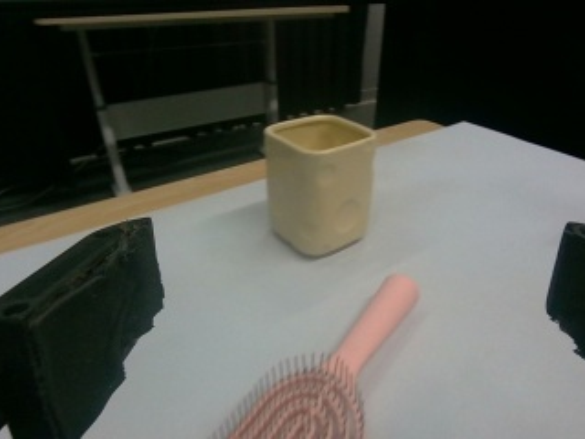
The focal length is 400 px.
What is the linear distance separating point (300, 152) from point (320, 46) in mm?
2420

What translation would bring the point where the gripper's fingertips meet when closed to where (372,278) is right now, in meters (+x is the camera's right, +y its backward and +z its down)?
(0.055, -0.239, 0.045)

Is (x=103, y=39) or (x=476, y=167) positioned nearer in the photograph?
(x=476, y=167)

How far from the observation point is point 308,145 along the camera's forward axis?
0.398 meters

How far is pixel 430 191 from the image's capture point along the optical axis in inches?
19.23

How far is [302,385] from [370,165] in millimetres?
196

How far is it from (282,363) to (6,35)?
161.1 centimetres

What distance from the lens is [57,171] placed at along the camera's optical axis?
163.4cm

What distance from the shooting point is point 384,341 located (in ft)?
0.958

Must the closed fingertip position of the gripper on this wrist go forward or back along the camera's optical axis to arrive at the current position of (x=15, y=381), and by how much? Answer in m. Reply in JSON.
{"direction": "back", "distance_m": 0.053}

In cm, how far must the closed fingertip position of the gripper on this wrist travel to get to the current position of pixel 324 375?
15.8

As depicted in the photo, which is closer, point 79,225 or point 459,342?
point 459,342

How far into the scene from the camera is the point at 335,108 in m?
2.787

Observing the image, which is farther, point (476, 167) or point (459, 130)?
point (459, 130)

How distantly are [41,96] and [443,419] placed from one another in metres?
1.687

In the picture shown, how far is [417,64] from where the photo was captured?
4.244ft

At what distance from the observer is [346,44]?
258.8 centimetres

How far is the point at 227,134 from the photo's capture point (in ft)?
7.872

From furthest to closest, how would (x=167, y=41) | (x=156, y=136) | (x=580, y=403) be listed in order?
(x=156, y=136) → (x=167, y=41) → (x=580, y=403)

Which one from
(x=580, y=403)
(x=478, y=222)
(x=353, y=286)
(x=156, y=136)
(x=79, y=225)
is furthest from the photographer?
(x=156, y=136)

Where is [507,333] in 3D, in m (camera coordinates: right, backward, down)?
(0.165, -0.294, 0.088)

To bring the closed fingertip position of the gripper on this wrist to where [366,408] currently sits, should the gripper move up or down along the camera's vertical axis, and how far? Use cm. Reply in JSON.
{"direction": "down", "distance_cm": 11.2}

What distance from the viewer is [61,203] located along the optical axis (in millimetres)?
1720

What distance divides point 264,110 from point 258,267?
1.736 metres

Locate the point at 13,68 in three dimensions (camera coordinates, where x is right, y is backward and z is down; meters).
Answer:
(-0.962, -1.426, -0.523)

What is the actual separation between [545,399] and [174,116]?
176.0 cm

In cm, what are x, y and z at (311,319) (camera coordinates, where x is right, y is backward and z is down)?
(1.6, -31.3, 7.9)
